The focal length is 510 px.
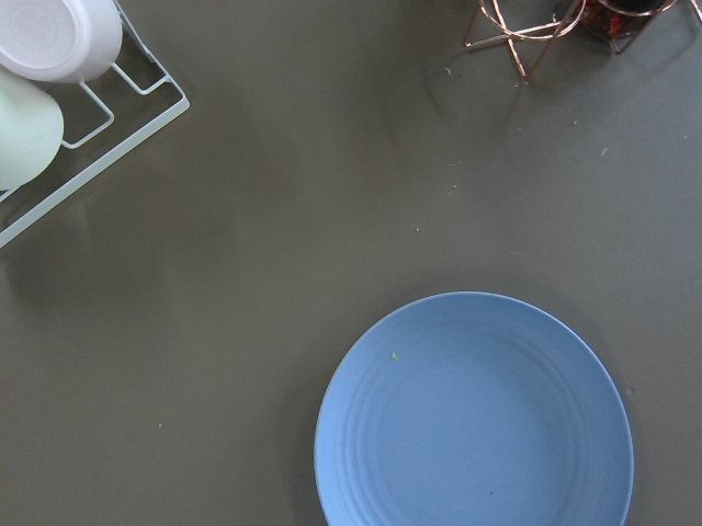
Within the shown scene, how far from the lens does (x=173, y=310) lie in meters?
0.400

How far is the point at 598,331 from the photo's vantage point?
1.325 ft

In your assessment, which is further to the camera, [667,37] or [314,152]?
[667,37]

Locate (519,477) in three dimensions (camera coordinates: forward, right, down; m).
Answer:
(0.378, 0.124, 0.157)

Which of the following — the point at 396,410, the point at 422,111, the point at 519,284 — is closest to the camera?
the point at 396,410

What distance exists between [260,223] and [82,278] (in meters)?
0.146

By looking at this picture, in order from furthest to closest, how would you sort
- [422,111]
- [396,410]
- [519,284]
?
[422,111]
[519,284]
[396,410]

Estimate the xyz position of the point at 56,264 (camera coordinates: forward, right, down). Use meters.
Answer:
(0.405, -0.235, -0.001)

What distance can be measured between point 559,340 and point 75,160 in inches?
16.24

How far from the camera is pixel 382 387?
1.266 feet

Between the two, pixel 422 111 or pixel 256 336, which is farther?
pixel 422 111

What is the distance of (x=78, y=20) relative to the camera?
0.288 meters

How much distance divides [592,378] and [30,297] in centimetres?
43.5

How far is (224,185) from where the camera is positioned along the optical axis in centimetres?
42.2

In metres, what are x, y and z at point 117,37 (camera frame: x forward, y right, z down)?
(0.339, -0.156, -0.152)

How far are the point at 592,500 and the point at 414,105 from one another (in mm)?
338

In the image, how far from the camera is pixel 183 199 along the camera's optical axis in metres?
0.419

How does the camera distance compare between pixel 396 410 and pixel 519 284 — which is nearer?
pixel 396 410

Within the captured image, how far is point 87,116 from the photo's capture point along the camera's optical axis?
0.429 meters

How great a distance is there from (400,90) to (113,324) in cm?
30.6

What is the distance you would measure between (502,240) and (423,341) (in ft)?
0.353

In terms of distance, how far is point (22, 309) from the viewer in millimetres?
397

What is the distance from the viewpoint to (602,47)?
0.456m
